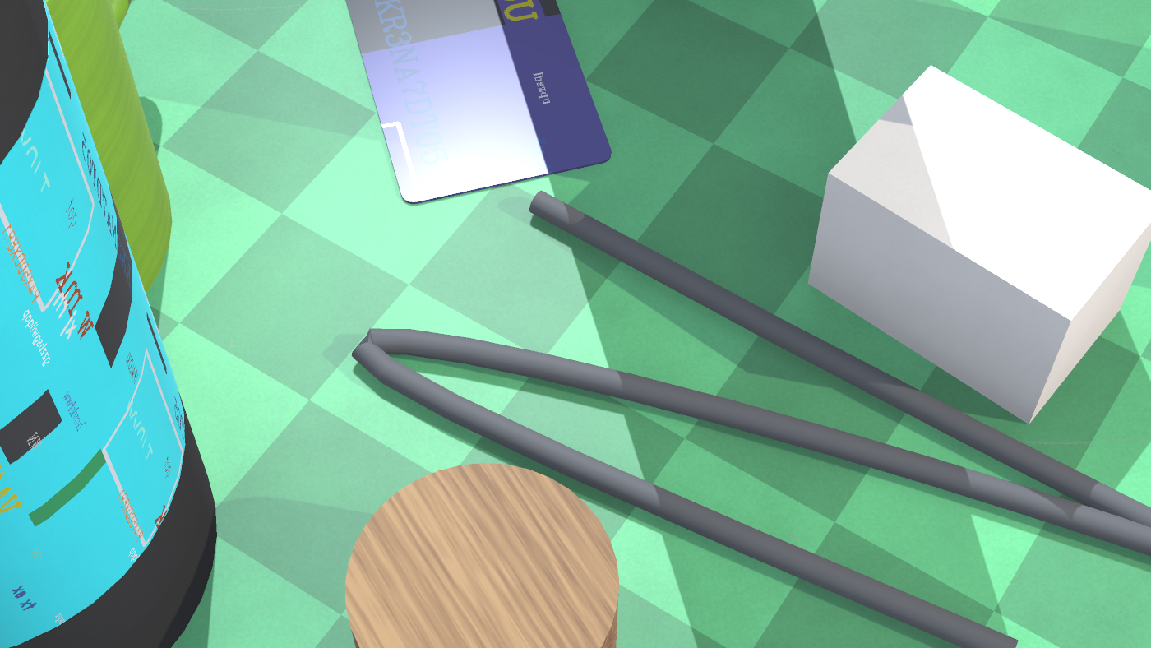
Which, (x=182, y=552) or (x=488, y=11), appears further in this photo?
(x=488, y=11)

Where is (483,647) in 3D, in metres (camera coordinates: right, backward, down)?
(-0.018, -0.351, 0.062)

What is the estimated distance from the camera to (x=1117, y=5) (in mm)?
489

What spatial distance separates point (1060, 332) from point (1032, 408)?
30 mm

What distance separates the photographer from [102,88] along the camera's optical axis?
38.6 cm

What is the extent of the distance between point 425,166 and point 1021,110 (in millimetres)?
153

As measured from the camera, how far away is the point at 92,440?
31.8cm

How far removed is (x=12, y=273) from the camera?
0.900 ft

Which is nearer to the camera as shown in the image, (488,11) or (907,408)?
(907,408)

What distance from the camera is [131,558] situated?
0.35m

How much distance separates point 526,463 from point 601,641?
0.07m

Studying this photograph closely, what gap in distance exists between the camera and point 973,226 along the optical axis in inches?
15.54

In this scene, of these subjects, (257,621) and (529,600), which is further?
(257,621)

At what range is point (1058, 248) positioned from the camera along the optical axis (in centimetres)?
39.1

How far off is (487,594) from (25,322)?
4.48 inches

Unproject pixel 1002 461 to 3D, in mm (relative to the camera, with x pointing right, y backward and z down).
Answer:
(95, -408, 31)

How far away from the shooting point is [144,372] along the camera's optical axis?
0.33 m
